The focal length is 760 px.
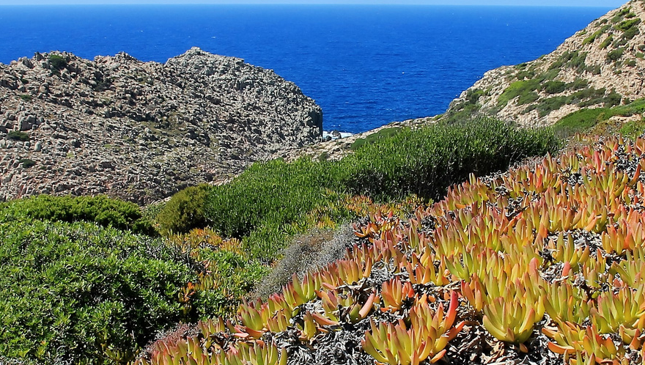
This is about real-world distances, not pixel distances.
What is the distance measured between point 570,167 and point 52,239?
18.9 ft

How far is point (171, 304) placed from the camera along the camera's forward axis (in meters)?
8.28

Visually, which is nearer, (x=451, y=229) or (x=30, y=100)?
(x=451, y=229)

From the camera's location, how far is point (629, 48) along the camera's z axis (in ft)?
123

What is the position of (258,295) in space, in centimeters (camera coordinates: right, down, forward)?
(-70, 120, 828)

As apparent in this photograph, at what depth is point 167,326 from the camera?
803 cm

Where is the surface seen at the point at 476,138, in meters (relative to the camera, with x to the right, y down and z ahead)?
(3.22, -0.96, 16.16)

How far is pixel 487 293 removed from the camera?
4.25 metres

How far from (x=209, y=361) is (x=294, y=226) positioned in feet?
27.1

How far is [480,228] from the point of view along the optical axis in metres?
5.33

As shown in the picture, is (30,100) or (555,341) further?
(30,100)

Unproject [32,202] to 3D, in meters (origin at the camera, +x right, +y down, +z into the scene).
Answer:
(-4.67, 0.32, 12.05)

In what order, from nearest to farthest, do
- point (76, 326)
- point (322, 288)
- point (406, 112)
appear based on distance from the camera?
1. point (322, 288)
2. point (76, 326)
3. point (406, 112)

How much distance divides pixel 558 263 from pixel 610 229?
1.55 feet

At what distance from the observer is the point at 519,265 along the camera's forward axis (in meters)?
4.40

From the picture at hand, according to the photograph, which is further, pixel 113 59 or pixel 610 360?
pixel 113 59

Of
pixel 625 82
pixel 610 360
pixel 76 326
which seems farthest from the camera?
pixel 625 82

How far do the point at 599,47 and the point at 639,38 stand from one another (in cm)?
248

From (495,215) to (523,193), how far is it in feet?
3.39

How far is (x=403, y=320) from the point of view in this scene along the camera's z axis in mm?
4214

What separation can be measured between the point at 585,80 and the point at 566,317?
36.2 m

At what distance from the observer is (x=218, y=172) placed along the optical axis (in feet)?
98.5

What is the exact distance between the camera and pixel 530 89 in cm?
4007
